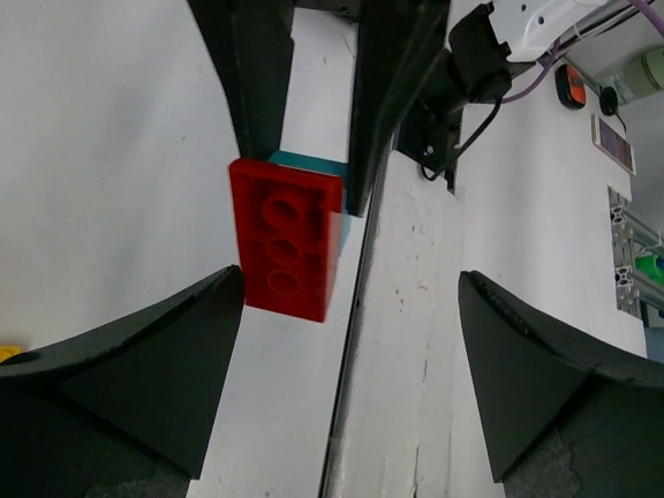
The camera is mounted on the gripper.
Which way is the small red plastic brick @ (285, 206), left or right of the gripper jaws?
Left
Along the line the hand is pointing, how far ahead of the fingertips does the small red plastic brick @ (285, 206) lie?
Approx. 0.4 in
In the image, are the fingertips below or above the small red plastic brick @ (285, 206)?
Below
